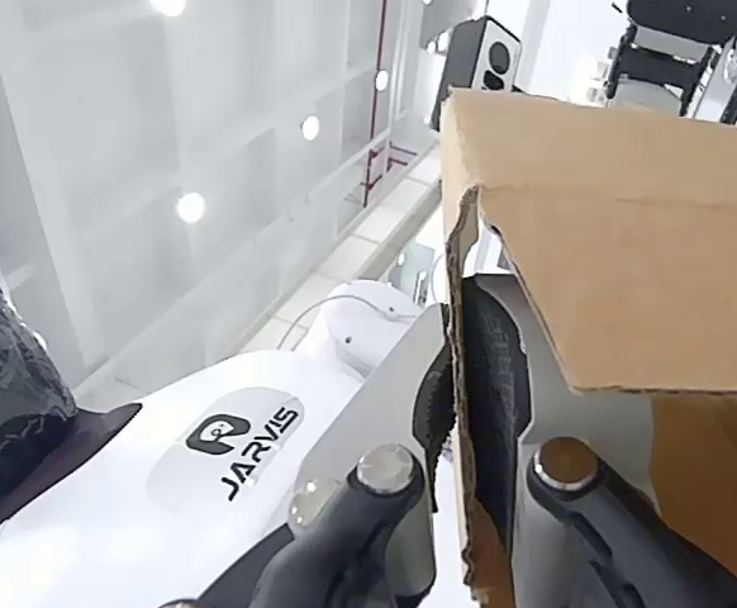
> what is distance of the surface at [41, 29] to the camera
A rough figure will do.
12 feet.
> Depth reading at the surface at [117, 66]? A rough figure will do.
14 feet.
> Which of the surface at [41, 365] and the surface at [239, 335] is at the greater distance from the camera?
The surface at [239, 335].
> What's the distance from my viewpoint to the surface at [95, 336]? A rough figure will do.
15 feet.
> Is the surface at [272, 469] further back in the scene than the surface at [256, 8]? True or false?
False.
> What's the straight distance from the surface at [256, 8] over to the surface at [41, 365]? A rough figure will do.
17 feet.
> Measure the straight-line distance from the surface at [117, 66] to the surface at [41, 29]. A rough figure will do.
2 feet.
